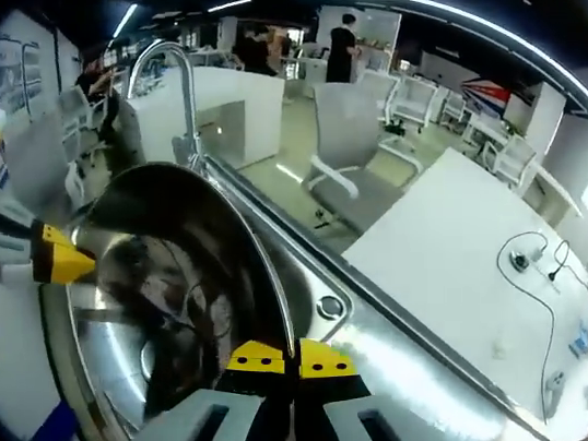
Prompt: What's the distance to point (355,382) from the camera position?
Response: From the lens, point (355,382) is about 6.3 cm away.

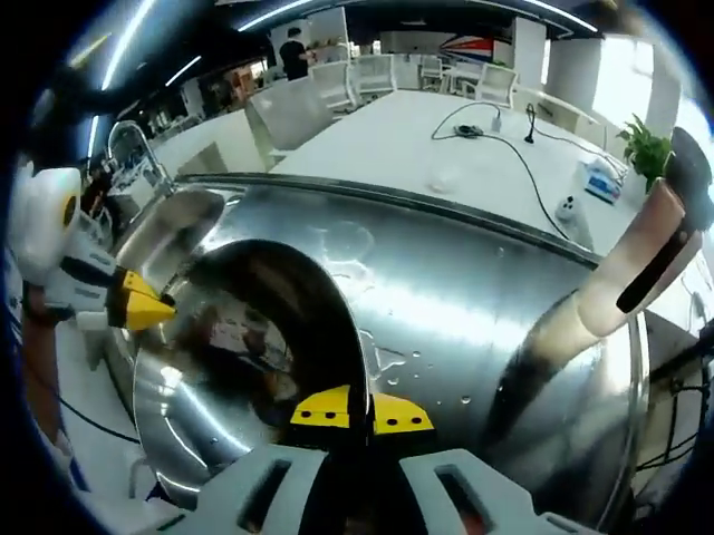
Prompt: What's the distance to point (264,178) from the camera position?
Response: From the lens, point (264,178) is about 39.0 cm away.

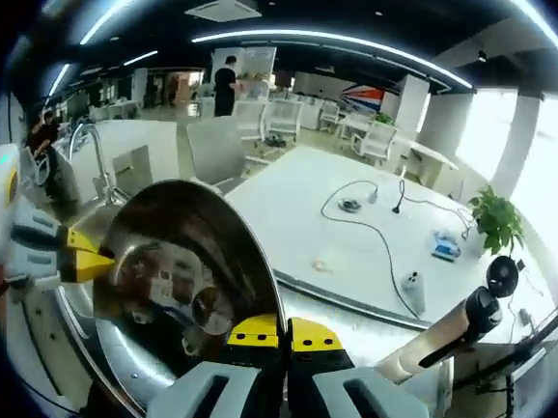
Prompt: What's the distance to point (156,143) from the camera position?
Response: From the lens, point (156,143) is about 165.5 cm away.

